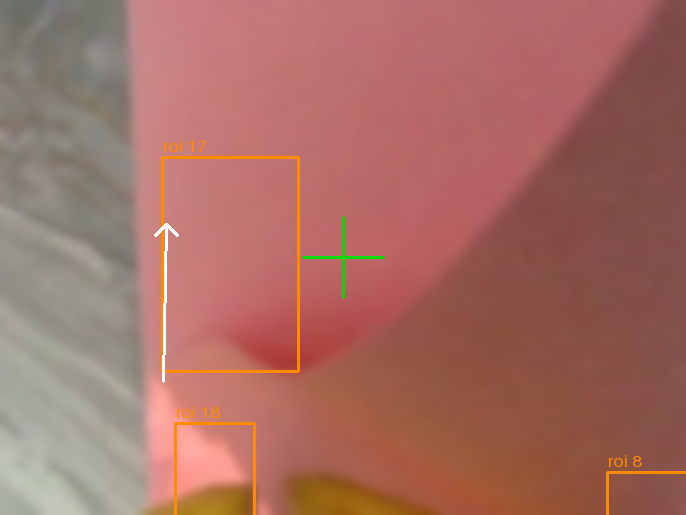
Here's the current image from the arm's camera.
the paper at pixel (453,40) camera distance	7cm
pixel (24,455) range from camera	14cm
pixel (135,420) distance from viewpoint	11cm
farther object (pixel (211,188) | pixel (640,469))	pixel (211,188)
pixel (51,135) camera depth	11cm
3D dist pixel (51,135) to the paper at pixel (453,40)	6cm
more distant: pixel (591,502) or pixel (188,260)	pixel (188,260)
